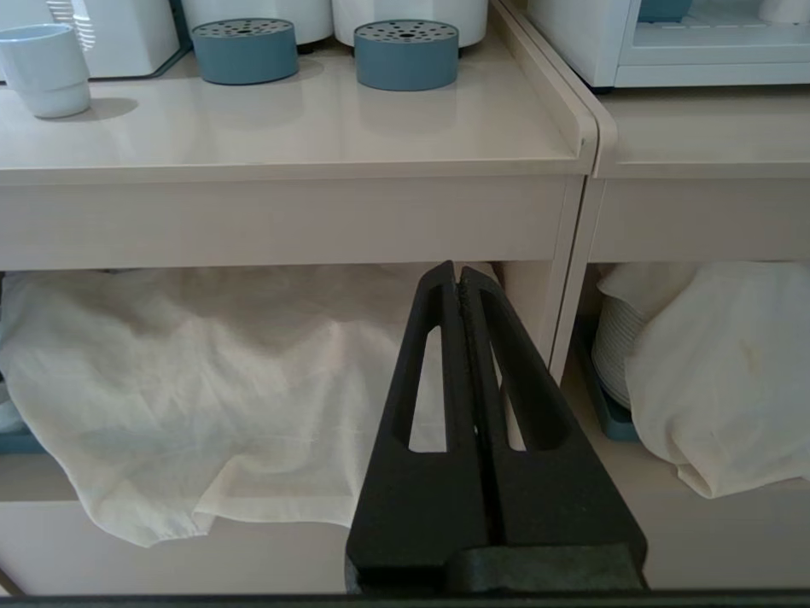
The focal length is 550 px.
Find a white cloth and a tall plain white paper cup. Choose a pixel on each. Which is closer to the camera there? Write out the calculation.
White cloth: at (198, 376), depth ≈ 74.8 cm
Tall plain white paper cup: at (38, 49), depth ≈ 51.5 cm
Comparison: 51.5 < 74.8
Closer: tall plain white paper cup
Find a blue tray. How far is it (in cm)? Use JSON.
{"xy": [615, 417], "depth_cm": 84.2}
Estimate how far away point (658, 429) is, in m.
0.79
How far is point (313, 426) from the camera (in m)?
0.76
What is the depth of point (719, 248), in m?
0.52
